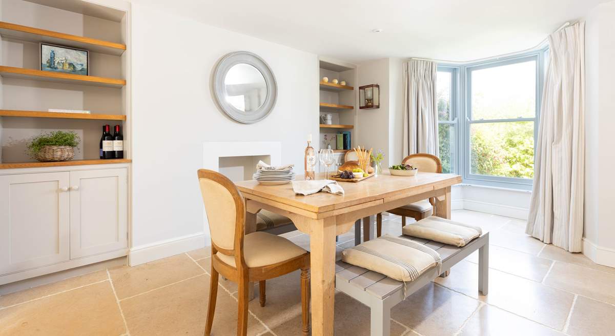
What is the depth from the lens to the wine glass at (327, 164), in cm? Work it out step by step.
Edge pixels: (325, 148), (329, 178)
Actual span across the line of sight ~ 20.6 cm
Span in the image = sqrt((329 - 325)**2 + (178 - 148)**2) = 30 px
Focal length ~ 290 px
Distance from the camera = focal length * actual span / span in the image = 290 * 20.6 / 30 = 199.1 cm
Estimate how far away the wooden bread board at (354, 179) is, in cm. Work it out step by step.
Edge pixels: (328, 179), (373, 176)
Actual span across the line of sight ~ 32.1 cm
Span in the image = sqrt((373 - 328)**2 + (179 - 176)**2) = 45 px
Distance from the camera = focal length * actual span / span in the image = 290 * 32.1 / 45 = 206.9 cm
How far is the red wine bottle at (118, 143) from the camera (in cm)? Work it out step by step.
Edge pixels: (118, 124), (118, 158)
Actual span across the line of sight ~ 31.7 cm
Span in the image = 158 - 124 = 34 px
Distance from the camera = focal length * actual span / span in the image = 290 * 31.7 / 34 = 270.4 cm
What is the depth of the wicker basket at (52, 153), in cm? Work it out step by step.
Edge pixels: (36, 154), (74, 154)
Actual span across the line of sight ~ 30.5 cm
Span in the image = 74 - 36 = 38 px
Distance from the camera = focal length * actual span / span in the image = 290 * 30.5 / 38 = 232.8 cm
